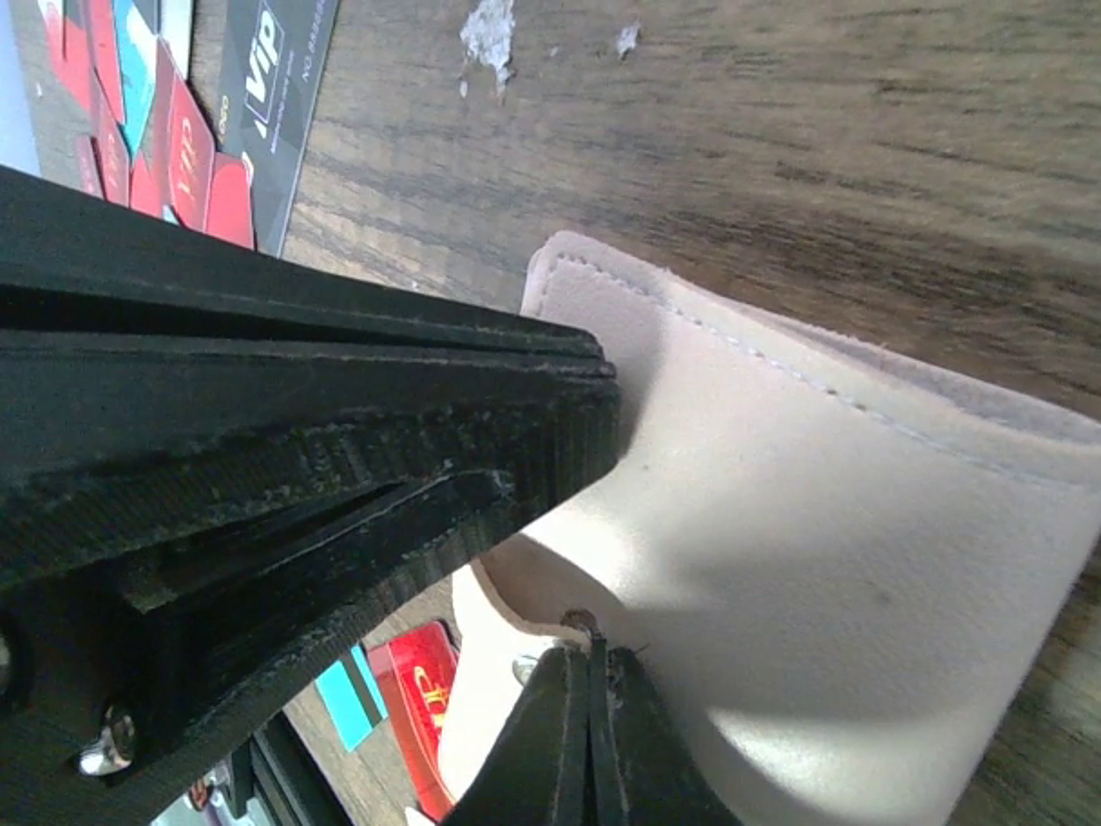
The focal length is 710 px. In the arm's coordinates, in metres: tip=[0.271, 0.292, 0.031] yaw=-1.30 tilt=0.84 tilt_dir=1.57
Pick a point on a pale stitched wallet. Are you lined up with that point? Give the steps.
Pale stitched wallet: at (839, 535)
Spot straight below the gripper: (685, 636)
Error right in the picture ≈ 0.031 m
Error up in the picture ≈ 0.030 m
Picture right, in the arm's axes = (cos(yaw), sin(yaw)) = (cos(-1.30), sin(-1.30)) = (0.267, -0.964)
Picture up, in the arm's axes = (-sin(yaw), cos(yaw)) = (0.964, 0.267)
Move = error right × picture right + error up × picture up = 0.031 × (0.267, -0.964) + 0.030 × (0.964, 0.267) = (0.037, -0.022) m
New position = tip + move = (0.271, 0.292) + (0.037, -0.022) = (0.308, 0.270) m
Length of the move = √(0.037² + (-0.022)²) = 0.043 m
Lined up (within 0.02 m)? 0.043 ≥ 0.02, so no
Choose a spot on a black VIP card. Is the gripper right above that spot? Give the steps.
Black VIP card: at (276, 37)
Spot straight below the gripper: (685, 636)
Error right in the picture ≈ -0.126 m
Error up in the picture ≈ 0.110 m
Picture right, in the arm's axes = (cos(yaw), sin(yaw)) = (cos(-1.30), sin(-1.30)) = (0.267, -0.964)
Picture up, in the arm's axes = (-sin(yaw), cos(yaw)) = (0.964, 0.267)
Move = error right × picture right + error up × picture up = -0.126 × (0.267, -0.964) + 0.110 × (0.964, 0.267) = (0.072, 0.151) m
New position = tip + move = (0.271, 0.292) + (0.072, 0.151) = (0.343, 0.443) m
Length of the move = √(0.072² + 0.151²) = 0.167 m
Lined up (within 0.02 m)? 0.167 ≥ 0.02, so no
